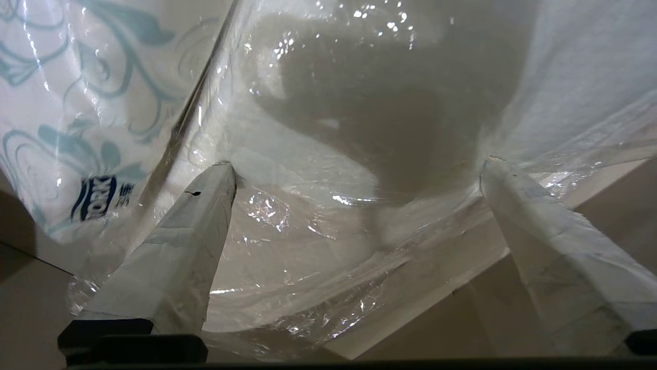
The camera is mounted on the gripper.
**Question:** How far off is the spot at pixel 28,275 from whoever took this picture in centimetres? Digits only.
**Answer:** 23.6

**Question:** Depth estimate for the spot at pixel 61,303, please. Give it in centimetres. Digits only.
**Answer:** 23.6

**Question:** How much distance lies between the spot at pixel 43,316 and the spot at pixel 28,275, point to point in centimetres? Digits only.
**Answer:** 3.4

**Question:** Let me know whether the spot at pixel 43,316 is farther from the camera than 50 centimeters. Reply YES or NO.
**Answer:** NO

